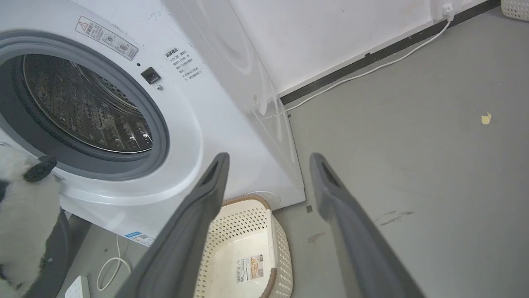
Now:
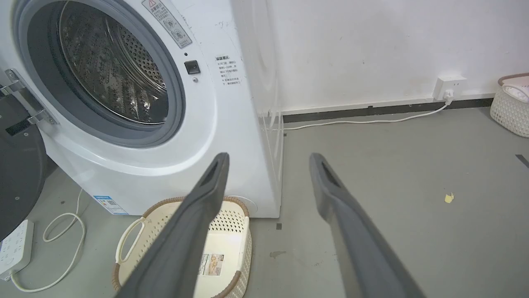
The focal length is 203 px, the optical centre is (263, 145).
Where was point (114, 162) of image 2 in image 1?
[128, 197]
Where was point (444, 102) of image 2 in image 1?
[445, 19]
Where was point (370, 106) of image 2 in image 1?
[368, 54]
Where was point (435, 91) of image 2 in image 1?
[432, 11]
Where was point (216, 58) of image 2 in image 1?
[166, 55]
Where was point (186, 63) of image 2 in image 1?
[143, 74]
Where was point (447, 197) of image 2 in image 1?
[483, 118]
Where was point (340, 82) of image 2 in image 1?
[326, 41]
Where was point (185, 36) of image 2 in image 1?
[129, 45]
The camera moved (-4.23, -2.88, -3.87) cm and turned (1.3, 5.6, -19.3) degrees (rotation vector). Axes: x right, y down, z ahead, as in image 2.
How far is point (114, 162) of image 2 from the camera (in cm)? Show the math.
Match in image 1: (128, 197)
Lens distortion: small
With the camera's turn undone = (128, 197) rotated by (-1.3, -5.6, 19.3) degrees = (85, 151)
Parallax in x = 85 - 114 = -29 px
Pixels from centre = 85 - 263 = -178 px
Depth = (focal length * move right - pixels from centre * move ahead) / parallax = (203 * (-4.23) - (-178) * (-3.87)) / (-29) = (-858.69 - 688.86) / (-29) = -1547.55 / (-29) = 53.4 cm
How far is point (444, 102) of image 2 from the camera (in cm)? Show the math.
Match in image 1: (445, 19)
Lens distortion: too large to triangulate
Depth ≈ 82.8 cm
